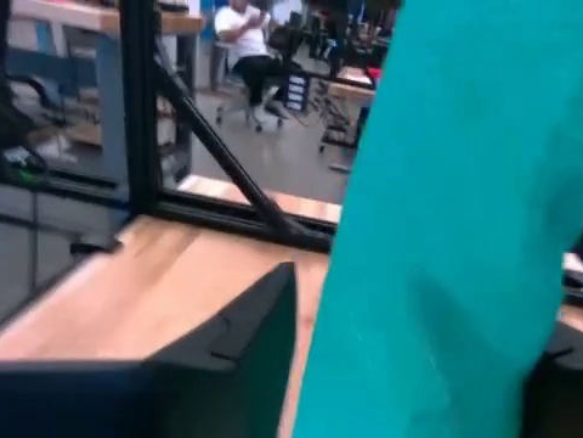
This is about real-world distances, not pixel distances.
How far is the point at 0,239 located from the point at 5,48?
151.5 centimetres

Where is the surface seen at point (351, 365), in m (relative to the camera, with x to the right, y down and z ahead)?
(0.013, 0.031, 0.082)

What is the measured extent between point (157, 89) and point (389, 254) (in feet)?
1.808

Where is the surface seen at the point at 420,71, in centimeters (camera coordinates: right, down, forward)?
(2.3, -2.7, 6.9)

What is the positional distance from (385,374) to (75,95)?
2.070 m

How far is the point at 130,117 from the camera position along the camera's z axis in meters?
0.565

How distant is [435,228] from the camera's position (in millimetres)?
67

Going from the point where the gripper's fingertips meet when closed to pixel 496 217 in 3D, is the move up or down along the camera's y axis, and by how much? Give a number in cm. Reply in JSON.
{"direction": "up", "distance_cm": 1.8}

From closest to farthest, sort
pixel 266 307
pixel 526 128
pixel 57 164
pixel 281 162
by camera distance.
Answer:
1. pixel 526 128
2. pixel 266 307
3. pixel 57 164
4. pixel 281 162

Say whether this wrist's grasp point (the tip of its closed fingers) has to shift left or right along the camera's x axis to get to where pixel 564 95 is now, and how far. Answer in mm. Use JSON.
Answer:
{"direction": "right", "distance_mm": 17}

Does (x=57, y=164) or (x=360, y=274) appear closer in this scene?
(x=360, y=274)

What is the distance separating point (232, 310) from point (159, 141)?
0.570 metres

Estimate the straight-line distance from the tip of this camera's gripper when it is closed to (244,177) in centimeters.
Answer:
48.6

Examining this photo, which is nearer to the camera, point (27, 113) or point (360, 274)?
point (360, 274)

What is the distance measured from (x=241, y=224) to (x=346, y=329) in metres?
0.542

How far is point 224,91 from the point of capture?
148.99 inches

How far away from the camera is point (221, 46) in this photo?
3579mm

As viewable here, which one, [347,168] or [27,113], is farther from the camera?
[347,168]

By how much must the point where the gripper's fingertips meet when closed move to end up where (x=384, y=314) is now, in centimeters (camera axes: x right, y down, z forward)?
(-0.3, 0.1, -3.2)

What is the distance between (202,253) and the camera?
0.561 metres

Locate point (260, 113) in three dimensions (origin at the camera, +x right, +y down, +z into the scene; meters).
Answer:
(-0.284, -0.999, 3.775)

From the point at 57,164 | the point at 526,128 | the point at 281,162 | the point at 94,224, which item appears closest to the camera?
the point at 526,128

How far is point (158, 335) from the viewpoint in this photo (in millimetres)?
421

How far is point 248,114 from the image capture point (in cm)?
382.3

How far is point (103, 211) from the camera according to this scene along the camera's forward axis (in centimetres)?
62.8

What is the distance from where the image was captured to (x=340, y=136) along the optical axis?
3.558m
